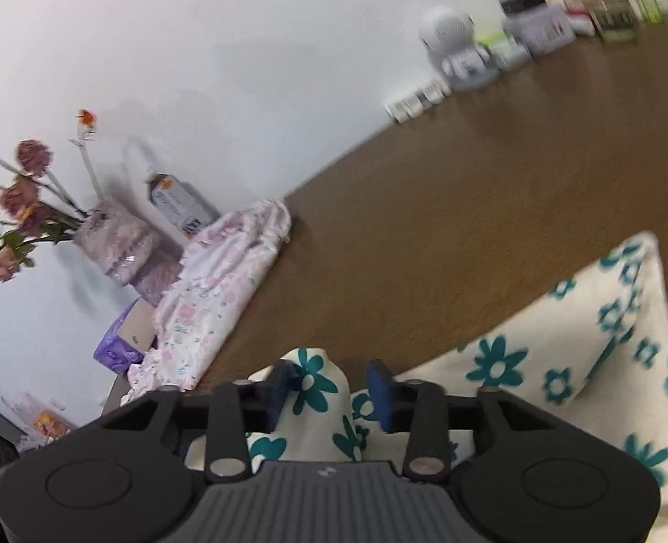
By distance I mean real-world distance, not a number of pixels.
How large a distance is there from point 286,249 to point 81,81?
540mm

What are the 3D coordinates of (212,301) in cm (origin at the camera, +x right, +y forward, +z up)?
(-14.4, 38.4, -3.5)

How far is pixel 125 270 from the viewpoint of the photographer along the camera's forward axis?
543 millimetres

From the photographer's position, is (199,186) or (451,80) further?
(199,186)

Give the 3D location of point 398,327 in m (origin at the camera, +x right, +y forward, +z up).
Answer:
(0.041, 0.209, -0.035)

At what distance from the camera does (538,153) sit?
0.231m

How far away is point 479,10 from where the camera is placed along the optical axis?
39.5 cm

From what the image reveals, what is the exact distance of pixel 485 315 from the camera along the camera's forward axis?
0.565 feet

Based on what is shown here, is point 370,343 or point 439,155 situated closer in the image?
point 370,343

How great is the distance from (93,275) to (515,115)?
91.5 cm

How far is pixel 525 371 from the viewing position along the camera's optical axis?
0.114 metres

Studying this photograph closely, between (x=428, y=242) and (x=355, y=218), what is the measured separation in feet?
0.393

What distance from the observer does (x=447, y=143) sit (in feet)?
1.123

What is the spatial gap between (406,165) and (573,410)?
12.61 inches

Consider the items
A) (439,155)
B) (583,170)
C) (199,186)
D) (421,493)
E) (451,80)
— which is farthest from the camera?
(199,186)

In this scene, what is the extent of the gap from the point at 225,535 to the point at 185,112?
24.14 inches

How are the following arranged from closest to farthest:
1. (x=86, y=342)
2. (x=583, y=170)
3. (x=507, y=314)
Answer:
(x=507, y=314) < (x=583, y=170) < (x=86, y=342)

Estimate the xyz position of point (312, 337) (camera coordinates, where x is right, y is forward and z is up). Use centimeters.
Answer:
(-1.6, 25.8, -5.1)

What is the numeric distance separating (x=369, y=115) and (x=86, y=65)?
0.545 metres

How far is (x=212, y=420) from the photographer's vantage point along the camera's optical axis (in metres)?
0.070

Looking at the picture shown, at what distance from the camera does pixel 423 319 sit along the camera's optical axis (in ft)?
0.656

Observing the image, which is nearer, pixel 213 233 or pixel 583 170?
pixel 583 170

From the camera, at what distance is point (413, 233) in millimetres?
268
